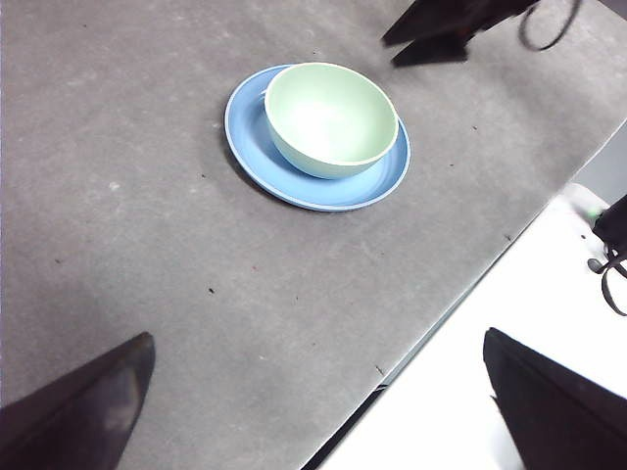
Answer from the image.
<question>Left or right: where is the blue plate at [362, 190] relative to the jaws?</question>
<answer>Right</answer>
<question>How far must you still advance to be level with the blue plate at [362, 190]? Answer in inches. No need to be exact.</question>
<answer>Around 14 in</answer>
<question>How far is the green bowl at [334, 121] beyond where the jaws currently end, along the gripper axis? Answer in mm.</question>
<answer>Around 409 mm</answer>
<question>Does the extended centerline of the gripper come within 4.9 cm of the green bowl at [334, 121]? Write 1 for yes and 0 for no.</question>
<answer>1</answer>
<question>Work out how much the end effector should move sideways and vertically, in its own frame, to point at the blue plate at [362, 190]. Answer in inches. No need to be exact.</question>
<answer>Right: 2 in / down: 2 in</answer>
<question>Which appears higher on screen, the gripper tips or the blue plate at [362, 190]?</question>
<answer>The blue plate at [362, 190]</answer>
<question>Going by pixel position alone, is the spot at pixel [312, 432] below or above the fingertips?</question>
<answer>Below</answer>
